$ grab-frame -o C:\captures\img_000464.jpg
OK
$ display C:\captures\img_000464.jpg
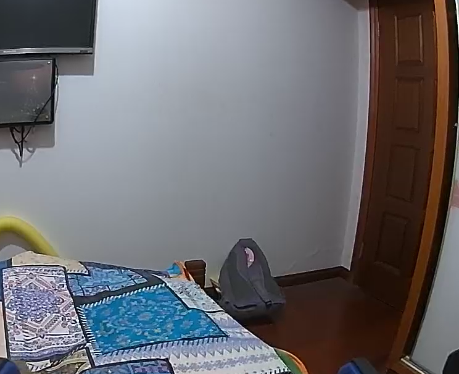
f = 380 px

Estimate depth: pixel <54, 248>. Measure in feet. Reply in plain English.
Looks like 5.3ft.
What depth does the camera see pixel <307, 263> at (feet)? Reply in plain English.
Approximately 8.1ft.
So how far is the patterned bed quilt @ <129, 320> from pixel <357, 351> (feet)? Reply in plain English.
Estimated: 4.4ft.
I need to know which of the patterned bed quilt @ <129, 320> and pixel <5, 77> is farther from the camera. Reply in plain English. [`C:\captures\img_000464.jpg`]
The more distant is pixel <5, 77>.
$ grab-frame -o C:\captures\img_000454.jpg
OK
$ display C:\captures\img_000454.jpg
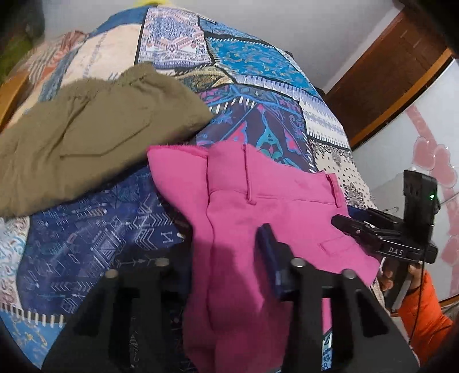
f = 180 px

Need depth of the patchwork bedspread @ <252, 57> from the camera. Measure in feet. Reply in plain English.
The depth is 1.1ft.
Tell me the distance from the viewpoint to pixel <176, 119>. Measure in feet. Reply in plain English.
Depth: 0.5ft.
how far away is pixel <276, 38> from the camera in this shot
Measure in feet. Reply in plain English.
Around 3.7ft.
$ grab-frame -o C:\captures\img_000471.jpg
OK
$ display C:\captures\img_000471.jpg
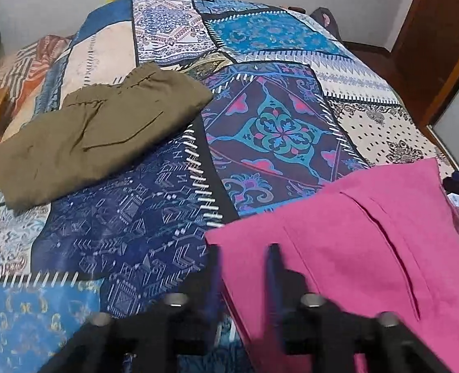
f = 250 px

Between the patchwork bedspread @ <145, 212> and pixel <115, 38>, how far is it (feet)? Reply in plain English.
About 1.5ft, straight-line.
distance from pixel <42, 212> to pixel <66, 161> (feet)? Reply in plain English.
Roughly 0.2ft in a straight line.
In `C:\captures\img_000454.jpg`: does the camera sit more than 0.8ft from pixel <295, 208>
No.
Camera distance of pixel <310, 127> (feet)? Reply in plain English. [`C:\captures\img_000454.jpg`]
Close to 0.9ft.
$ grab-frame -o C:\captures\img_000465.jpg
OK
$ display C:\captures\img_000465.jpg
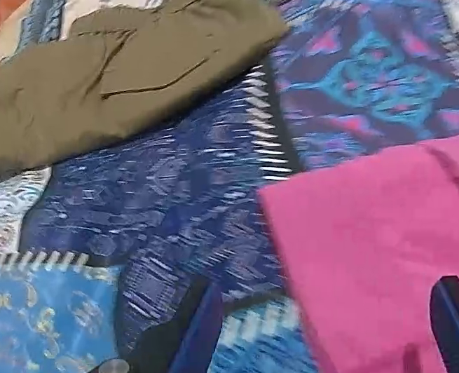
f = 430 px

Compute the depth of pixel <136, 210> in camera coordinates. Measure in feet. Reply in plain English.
It's roughly 1.0ft from the lens.
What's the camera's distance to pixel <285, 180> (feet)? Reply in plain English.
It's about 0.8ft away.
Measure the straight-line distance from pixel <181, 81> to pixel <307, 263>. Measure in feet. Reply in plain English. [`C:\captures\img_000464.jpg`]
I'd say 4.6ft.
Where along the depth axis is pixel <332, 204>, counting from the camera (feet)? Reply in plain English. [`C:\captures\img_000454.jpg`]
Depth: 0.6ft.
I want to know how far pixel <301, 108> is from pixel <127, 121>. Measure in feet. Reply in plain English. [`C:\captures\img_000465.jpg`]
~0.5ft
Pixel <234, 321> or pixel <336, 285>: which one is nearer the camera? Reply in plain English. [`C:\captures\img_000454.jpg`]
Pixel <336, 285> is in front.
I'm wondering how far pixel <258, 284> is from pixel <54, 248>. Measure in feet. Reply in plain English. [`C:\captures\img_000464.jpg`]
I'd say 3.3ft.
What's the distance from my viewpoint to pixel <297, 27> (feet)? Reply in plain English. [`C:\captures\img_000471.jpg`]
The camera is 1.6ft from pixel <297, 27>.
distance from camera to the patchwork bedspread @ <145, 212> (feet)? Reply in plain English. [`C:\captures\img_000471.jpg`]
Maybe 0.7ft.
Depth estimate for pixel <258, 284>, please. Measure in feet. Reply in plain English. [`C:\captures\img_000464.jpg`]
It's 6.1ft away.
